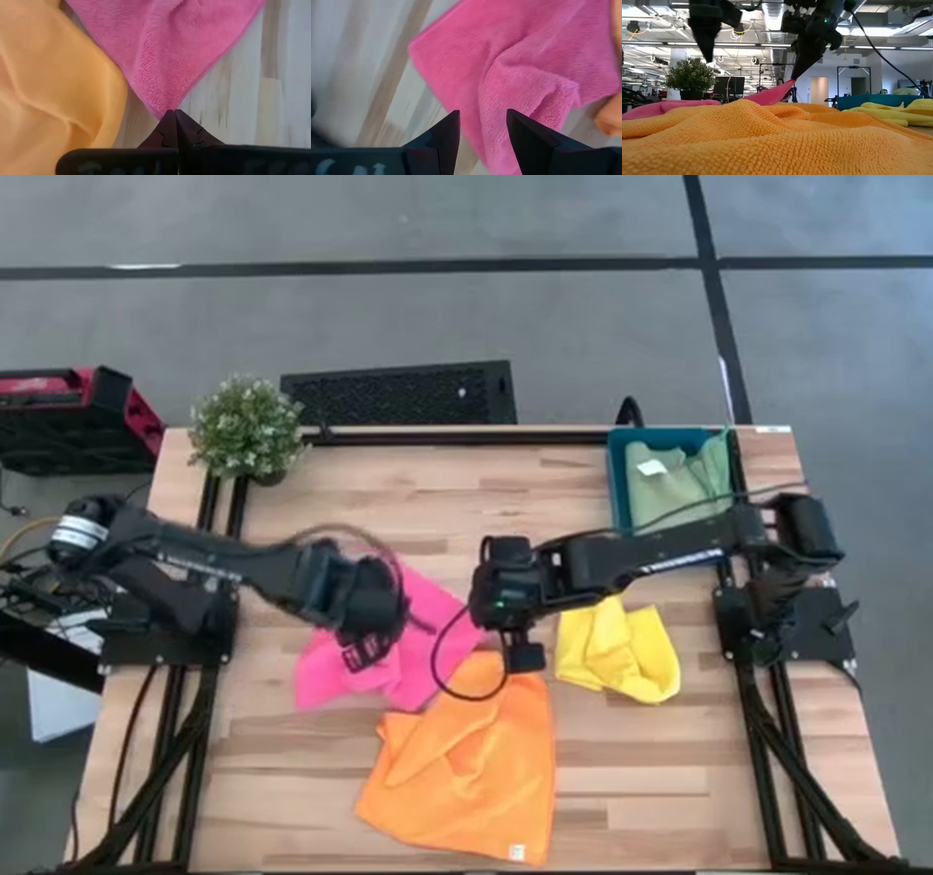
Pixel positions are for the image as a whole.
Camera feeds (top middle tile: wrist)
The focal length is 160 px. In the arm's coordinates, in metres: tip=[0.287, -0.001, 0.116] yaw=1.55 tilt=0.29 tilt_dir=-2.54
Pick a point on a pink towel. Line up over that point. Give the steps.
Pink towel: at (525, 63)
Spot straight below the gripper: (489, 94)
Error right in the picture: about 0.047 m
Error up in the picture: about 0.041 m
Picture right, in the arm's axes = (cos(yaw), sin(yaw)) = (cos(1.55), sin(1.55)) = (0.021, 1.000)
Picture up, in the arm's axes = (-sin(yaw), cos(yaw)) = (-1.000, 0.021)
Move = error right * picture right + error up * picture up = 0.047 * (0.021, 1.000) + 0.041 * (-1.000, 0.021) = (-0.040, 0.048) m
Target = tip + move = (0.287, -0.001) + (-0.040, 0.048) = (0.247, 0.047) m
Distance to move = sqrt((-0.040)^2 + 0.048^2) = 0.062 m
Lined up to begin with (within 0.02 m)? 0.062 >= 0.02, so no
